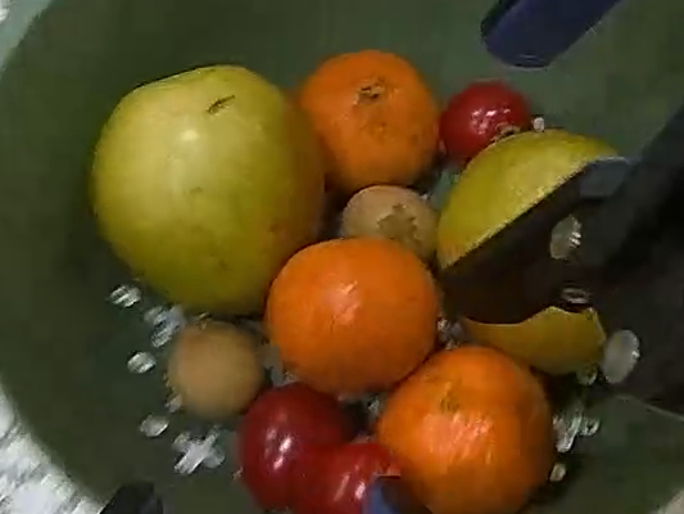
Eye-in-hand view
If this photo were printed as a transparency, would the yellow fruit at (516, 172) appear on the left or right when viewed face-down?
Left
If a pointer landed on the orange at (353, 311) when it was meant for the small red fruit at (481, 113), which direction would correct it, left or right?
Right
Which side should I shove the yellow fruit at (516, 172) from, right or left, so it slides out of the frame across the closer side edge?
Left
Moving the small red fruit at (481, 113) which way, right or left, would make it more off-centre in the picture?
Right
